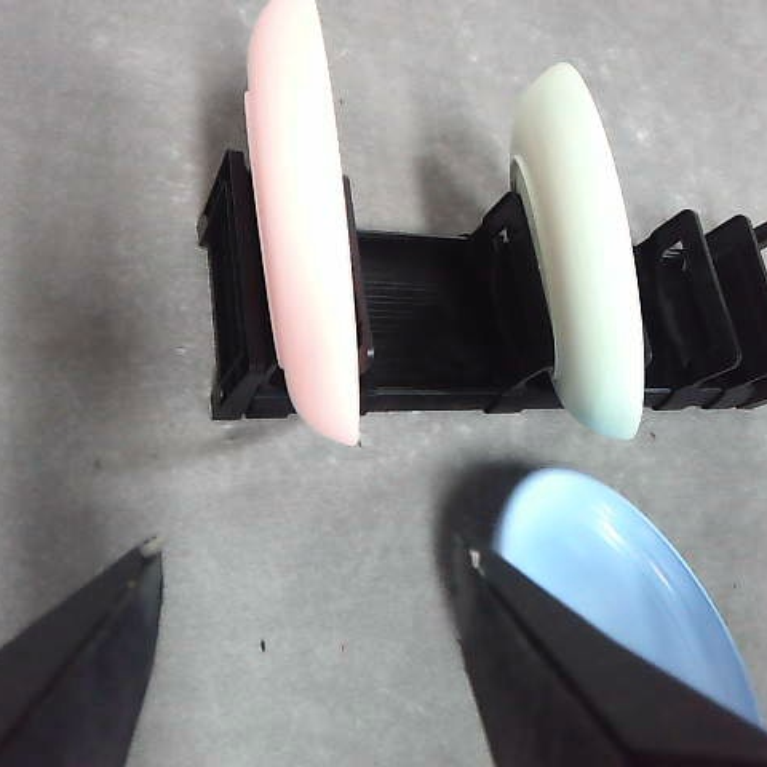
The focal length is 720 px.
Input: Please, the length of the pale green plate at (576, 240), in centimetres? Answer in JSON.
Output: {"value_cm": 17.5}
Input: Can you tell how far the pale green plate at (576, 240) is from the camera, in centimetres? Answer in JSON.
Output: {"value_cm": 31.2}
